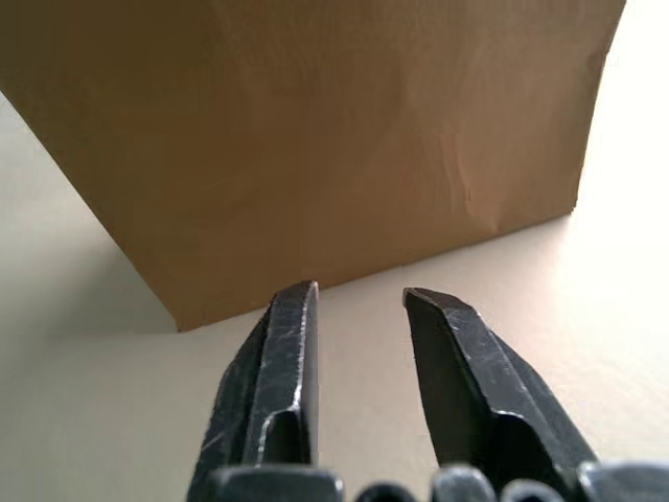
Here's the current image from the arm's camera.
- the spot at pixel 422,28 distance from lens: 0.127 m
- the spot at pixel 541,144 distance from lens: 0.169 m
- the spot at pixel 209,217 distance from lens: 0.155 m
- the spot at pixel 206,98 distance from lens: 0.126 m
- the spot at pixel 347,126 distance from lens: 0.142 m
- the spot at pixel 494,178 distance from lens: 0.175 m
